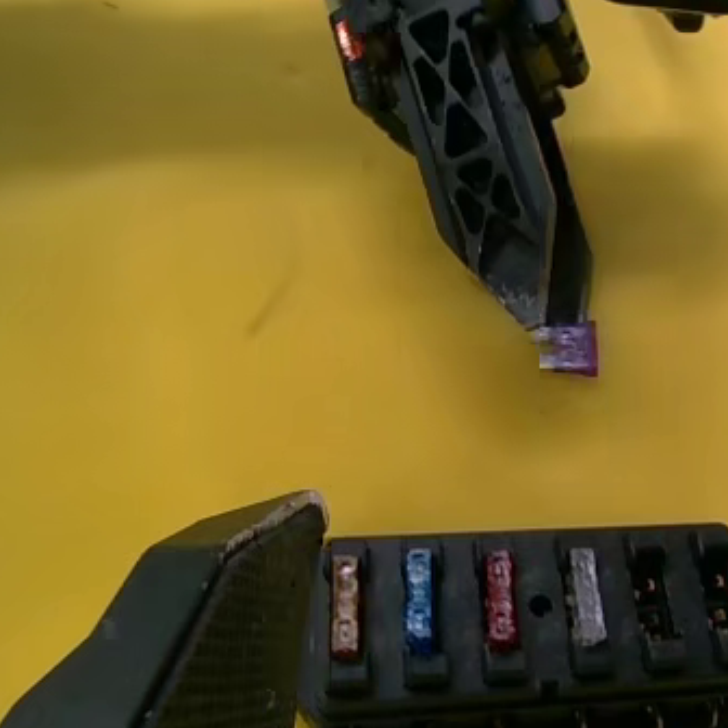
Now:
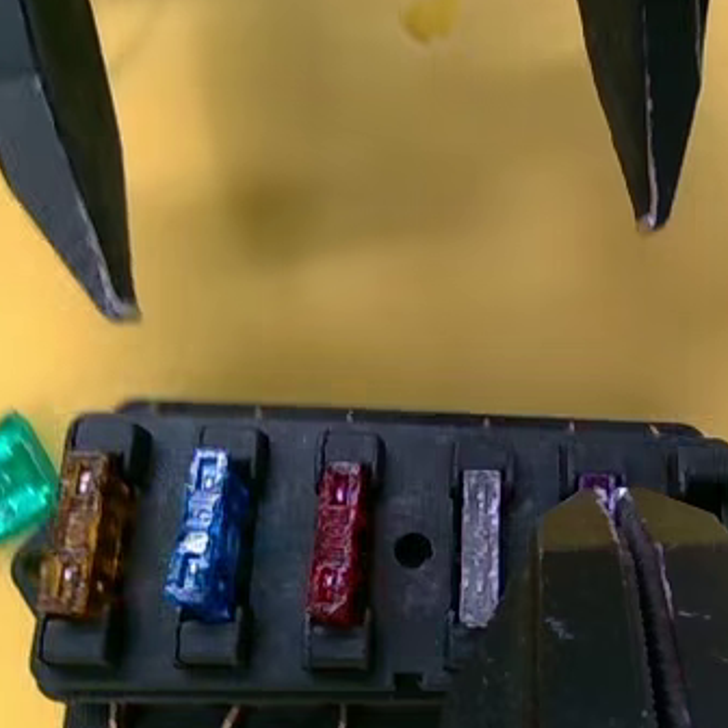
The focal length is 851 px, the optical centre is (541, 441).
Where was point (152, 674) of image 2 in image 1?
[388, 696]
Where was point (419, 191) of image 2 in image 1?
[485, 388]
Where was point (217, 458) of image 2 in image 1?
[424, 552]
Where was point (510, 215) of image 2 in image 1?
[548, 401]
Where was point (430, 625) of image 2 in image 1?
[557, 649]
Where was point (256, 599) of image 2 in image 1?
[448, 642]
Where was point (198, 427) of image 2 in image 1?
[394, 540]
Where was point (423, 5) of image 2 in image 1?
hidden
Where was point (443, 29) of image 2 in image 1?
hidden
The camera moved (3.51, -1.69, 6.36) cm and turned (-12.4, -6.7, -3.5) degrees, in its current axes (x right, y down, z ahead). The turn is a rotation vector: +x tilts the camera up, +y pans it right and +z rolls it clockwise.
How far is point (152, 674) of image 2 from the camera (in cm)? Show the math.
Match in image 1: (388, 696)
Lens distortion: small
Without the rotation = (388, 696) rotated by (12.4, 6.7, 3.5) degrees = (484, 496)
Shift in x = 484 − 152 = 332 px
Pixels from centre = 484 − 541 = -57 px
Depth = (focal length × move right − pixels from centre × move ahead) ÷ shift = (851 × 3.51 − (-57) × 6.36) ÷ 332 = (2987.01 − (-362.52)) ÷ 332 = 3349.53 ÷ 332 = 10.1 cm
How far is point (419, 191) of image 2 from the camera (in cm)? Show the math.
Match in image 1: (485, 388)
Lens distortion: small
Without the rotation = (485, 388) rotated by (12.4, 6.7, 3.5) degrees = (594, 197)
Shift in x = 594 − 419 = 175 px
Pixels from centre = 594 − 541 = 53 px
Depth = (focal length × move right − pixels from centre × move ahead) ÷ shift = (851 × 3.51 − 53 × 6.36) ÷ 175 = (2987.01 − 337.08) ÷ 175 = 2649.93 ÷ 175 = 15.1 cm
